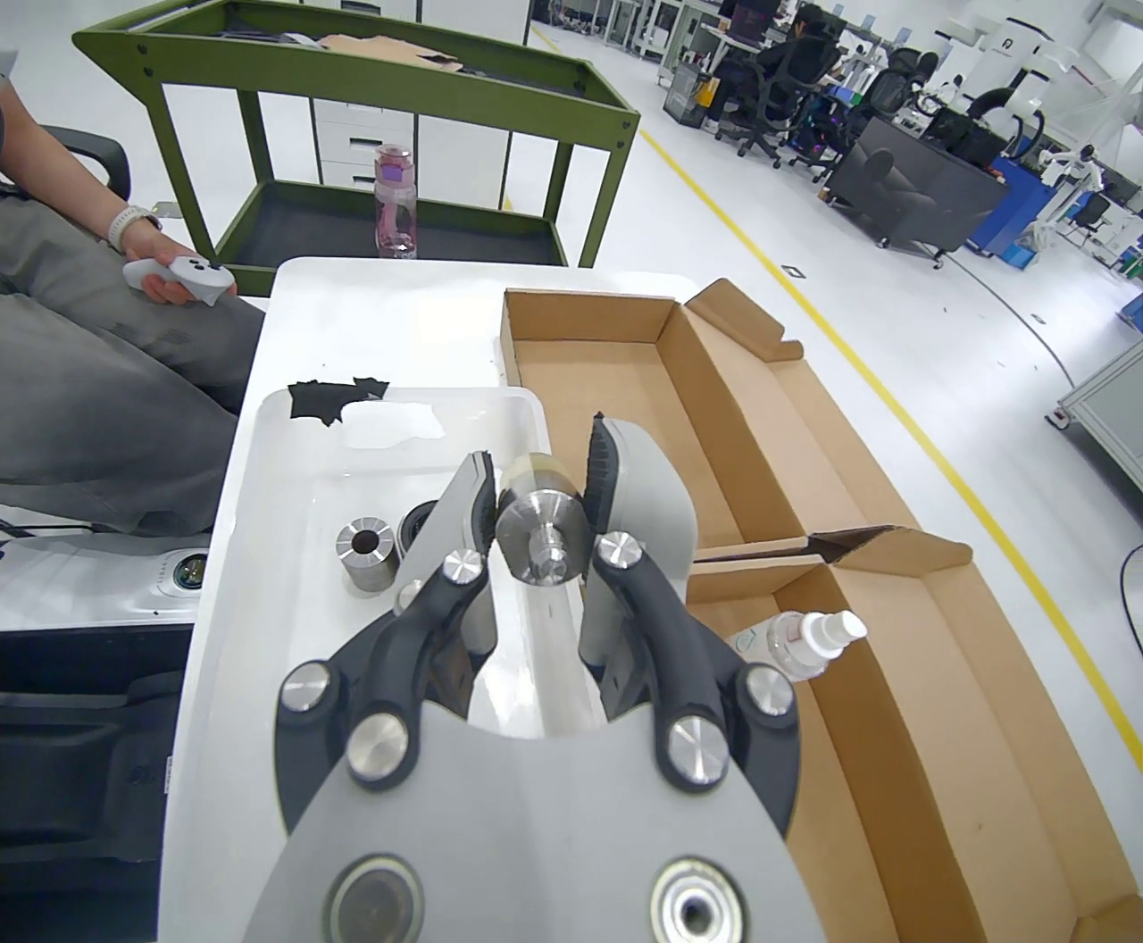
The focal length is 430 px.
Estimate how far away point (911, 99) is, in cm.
294.0
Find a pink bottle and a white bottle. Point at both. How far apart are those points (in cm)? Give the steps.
Pink bottle: at (395, 187), depth: about 75.4 cm
White bottle: at (796, 643), depth: about 24.7 cm
Offset in the image plane: about 73.6 cm
Depth offset = 75.4 - 24.7 = 50.7 cm
Total distance = sqrt(offset in the image plane^2 + depth offset^2) = sqrt(73.6^2 + 50.7^2) = 89.4 cm
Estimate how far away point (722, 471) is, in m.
0.439
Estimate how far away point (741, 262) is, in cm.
219.9
